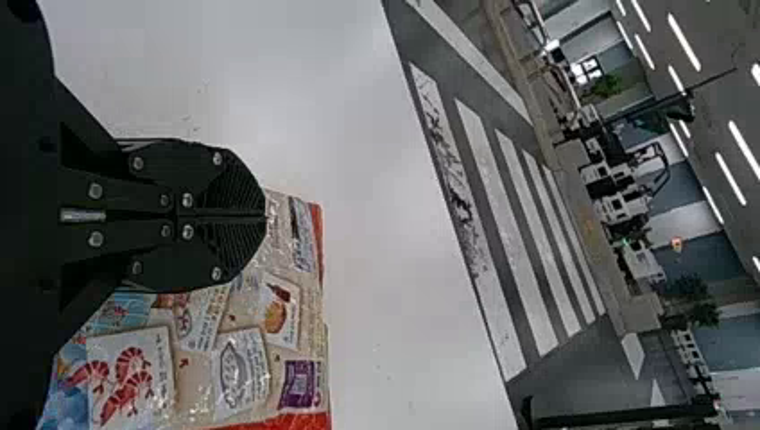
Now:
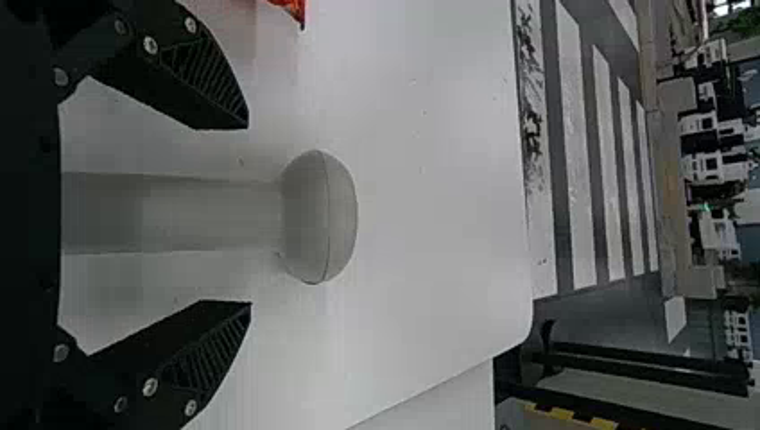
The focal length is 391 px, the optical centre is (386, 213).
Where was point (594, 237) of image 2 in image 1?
[543, 299]
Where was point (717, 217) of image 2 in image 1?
[637, 249]
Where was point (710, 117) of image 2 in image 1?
[603, 166]
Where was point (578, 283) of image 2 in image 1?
[542, 349]
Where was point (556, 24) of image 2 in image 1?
[461, 120]
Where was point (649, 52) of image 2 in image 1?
[541, 124]
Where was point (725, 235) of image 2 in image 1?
[648, 264]
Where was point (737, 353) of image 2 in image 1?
[695, 370]
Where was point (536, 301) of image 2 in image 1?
[509, 384]
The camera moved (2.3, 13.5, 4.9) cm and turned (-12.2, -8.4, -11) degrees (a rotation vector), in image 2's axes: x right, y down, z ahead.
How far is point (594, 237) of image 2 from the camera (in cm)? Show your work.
Same point in image 1: (543, 299)
Lens distortion: small
Without the rotation = (543, 299) rotated by (12.2, 8.4, 11) degrees = (595, 253)
Disparity in y = 253 - 237 = 16 px
Pixels from centre = 253 - 213 = 40 px
Depth = (focal length * move down - pixels from centre * move ahead) / disparity = (391 * 13.5 - 40 * 4.9) / 16 = (5278.5 - 196) / 16 = 5082.5 / 16 = 317.7 cm
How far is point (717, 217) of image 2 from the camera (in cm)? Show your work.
Same point in image 1: (637, 249)
Lens distortion: small
Without the rotation = (637, 249) rotated by (12.2, 8.4, 11) degrees = (718, 223)
Disparity in y = 223 - 217 = 6 px, too small to triangulate
Depth ≈ 706.3 cm
